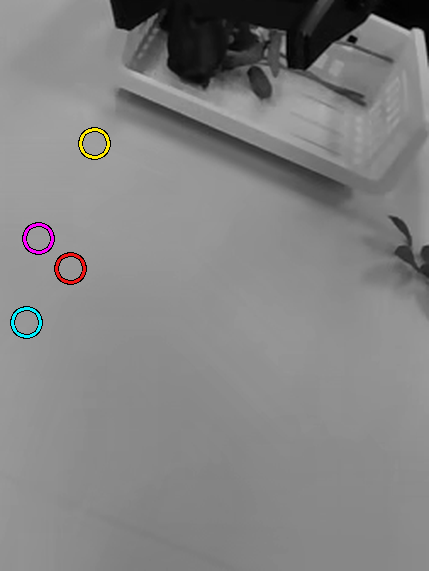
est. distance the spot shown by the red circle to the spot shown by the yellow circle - 179 mm
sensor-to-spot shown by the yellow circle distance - 687 mm
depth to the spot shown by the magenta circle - 577 mm
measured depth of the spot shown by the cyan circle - 518 mm
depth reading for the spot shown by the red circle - 570 mm
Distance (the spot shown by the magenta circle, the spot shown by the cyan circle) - 93 mm
